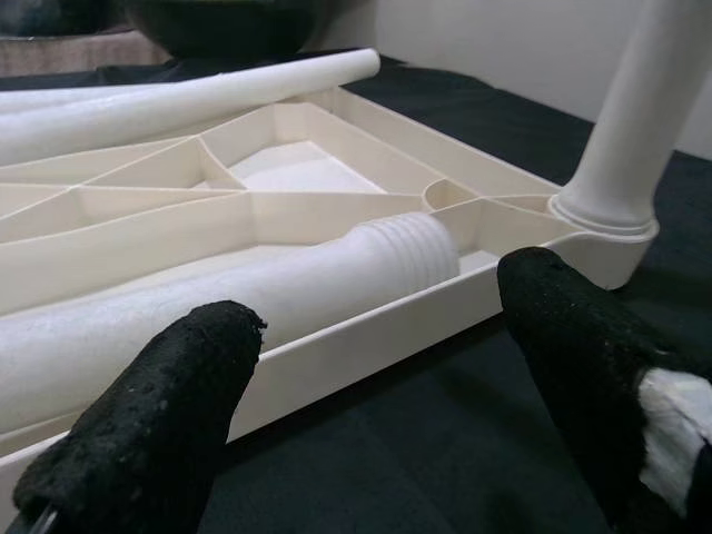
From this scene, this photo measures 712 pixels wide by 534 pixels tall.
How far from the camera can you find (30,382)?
0.140m

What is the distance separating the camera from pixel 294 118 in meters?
0.399

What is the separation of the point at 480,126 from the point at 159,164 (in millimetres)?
326

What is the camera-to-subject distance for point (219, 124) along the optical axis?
1.228 ft

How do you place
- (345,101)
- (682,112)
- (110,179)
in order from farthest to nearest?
(345,101) → (110,179) → (682,112)

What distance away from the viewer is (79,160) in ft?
0.935

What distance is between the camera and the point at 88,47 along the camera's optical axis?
0.871 metres

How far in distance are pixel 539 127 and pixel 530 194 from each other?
0.247m

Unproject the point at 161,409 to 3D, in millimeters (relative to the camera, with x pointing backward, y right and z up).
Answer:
(-62, -28, -19)

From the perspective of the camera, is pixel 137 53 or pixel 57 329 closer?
pixel 57 329

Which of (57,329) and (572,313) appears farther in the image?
(57,329)

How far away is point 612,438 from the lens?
0.066 meters

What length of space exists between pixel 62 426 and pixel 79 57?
970mm

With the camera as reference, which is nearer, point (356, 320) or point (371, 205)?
point (356, 320)

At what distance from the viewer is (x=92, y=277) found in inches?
8.88

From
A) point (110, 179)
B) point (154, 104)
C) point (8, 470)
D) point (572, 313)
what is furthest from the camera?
point (154, 104)

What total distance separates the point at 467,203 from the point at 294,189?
0.449ft

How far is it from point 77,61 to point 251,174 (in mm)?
777

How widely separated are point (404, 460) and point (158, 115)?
30.7cm

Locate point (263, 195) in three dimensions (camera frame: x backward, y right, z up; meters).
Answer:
(-0.252, -0.056, 0.042)

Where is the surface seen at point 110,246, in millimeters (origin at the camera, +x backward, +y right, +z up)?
(-225, -126, 12)

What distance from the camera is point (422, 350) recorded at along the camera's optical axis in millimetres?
205

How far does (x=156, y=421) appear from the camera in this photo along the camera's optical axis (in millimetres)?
61
